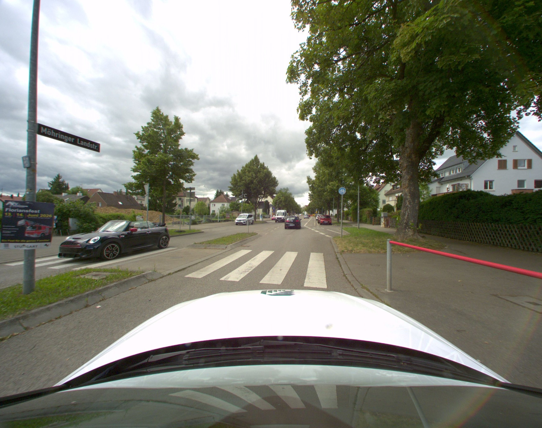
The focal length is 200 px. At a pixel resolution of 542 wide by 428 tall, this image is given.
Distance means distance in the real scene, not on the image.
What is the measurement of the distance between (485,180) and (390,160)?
81.5ft

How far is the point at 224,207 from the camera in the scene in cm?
7044

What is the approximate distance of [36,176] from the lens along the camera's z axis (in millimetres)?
3673

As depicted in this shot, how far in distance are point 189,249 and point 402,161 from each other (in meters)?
10.5

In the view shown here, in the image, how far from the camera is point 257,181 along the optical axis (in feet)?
123

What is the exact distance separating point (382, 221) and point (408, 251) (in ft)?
51.1

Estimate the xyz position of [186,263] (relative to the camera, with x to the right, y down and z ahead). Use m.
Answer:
(-2.81, 1.59, 6.44)

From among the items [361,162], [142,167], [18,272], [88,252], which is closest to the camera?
[18,272]

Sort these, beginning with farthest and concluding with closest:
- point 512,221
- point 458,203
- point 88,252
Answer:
point 458,203 → point 512,221 → point 88,252

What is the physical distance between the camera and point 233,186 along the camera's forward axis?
39.4 m

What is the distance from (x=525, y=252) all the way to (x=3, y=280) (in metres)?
14.9

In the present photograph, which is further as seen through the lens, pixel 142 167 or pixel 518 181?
pixel 518 181

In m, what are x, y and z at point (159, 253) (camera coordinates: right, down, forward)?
(-4.66, 1.63, 8.19)

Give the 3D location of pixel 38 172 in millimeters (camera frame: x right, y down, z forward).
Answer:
(-4363, -737, 3738)

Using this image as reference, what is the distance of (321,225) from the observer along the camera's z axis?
28288 mm

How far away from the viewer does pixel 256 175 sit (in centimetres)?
3806

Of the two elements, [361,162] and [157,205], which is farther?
[157,205]

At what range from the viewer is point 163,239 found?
9639 mm

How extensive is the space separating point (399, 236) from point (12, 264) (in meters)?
14.5

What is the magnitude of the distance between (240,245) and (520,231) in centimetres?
1090

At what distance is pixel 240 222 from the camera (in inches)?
1201

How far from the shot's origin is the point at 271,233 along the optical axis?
657 inches

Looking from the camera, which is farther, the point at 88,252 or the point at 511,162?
the point at 511,162
